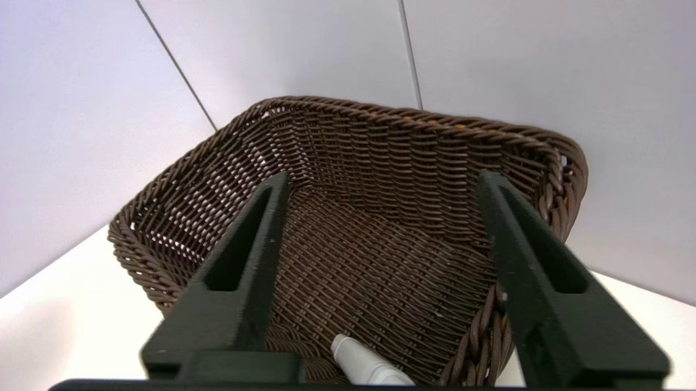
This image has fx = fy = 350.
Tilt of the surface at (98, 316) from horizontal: 0 degrees
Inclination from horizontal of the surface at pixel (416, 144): 87 degrees
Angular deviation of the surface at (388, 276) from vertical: 89 degrees
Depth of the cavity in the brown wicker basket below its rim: 9.8 cm
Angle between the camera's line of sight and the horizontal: 38 degrees
